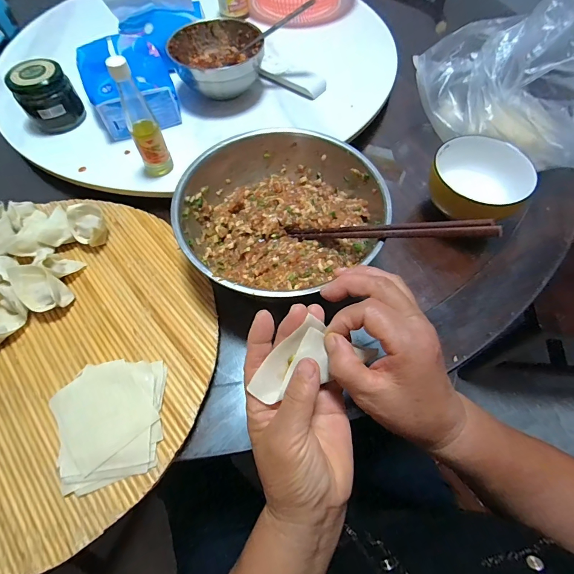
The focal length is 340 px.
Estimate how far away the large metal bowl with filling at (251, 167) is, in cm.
38.9
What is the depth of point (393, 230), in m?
0.334
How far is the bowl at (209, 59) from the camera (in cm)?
52.3
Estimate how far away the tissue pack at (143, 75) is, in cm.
49.5
